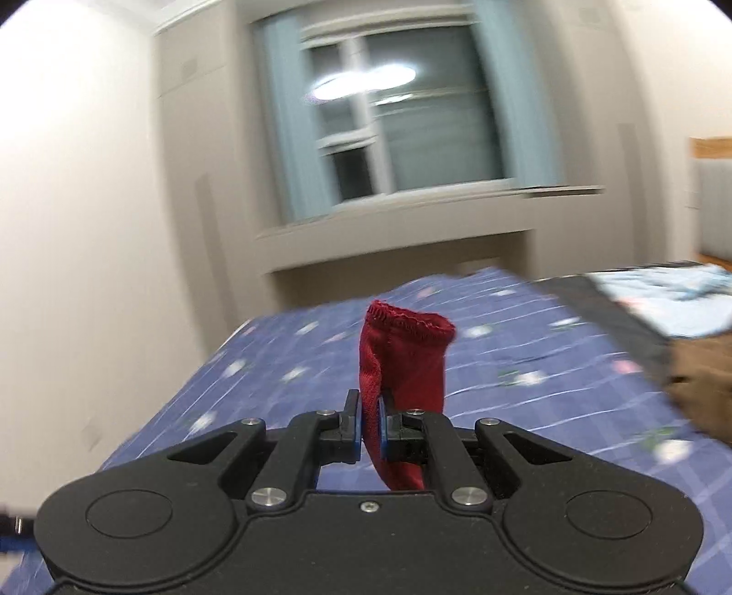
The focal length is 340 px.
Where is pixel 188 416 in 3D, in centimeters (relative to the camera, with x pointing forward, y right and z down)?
(60.2, -36.8, 20.3)

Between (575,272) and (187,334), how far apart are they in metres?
2.19

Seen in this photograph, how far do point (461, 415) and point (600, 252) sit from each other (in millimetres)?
1625

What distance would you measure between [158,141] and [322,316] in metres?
1.56

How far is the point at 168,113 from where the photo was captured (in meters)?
1.50

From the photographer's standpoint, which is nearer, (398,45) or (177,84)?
(177,84)

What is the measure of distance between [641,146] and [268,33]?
8.185ft

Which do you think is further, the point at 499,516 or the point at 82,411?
the point at 82,411

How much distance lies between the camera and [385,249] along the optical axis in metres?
1.66

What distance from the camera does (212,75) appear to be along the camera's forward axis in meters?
1.42

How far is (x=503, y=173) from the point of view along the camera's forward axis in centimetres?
220.2

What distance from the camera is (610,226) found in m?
1.49

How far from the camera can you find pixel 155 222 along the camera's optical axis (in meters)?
1.58

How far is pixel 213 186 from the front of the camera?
63.48 inches

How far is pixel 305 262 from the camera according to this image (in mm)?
1703

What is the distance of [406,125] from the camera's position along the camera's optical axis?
215.7 cm

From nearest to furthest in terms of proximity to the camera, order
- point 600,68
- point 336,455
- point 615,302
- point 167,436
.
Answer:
point 336,455 → point 167,436 → point 615,302 → point 600,68

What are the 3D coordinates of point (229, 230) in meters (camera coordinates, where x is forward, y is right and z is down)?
(1.676, -0.749, -0.457)

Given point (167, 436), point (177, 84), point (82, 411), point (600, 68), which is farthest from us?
point (177, 84)

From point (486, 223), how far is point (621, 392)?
1.32 m

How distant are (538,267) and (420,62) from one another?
5.743 ft

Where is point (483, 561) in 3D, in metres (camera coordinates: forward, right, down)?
(0.040, 0.017, 0.037)

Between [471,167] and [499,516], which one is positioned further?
[471,167]
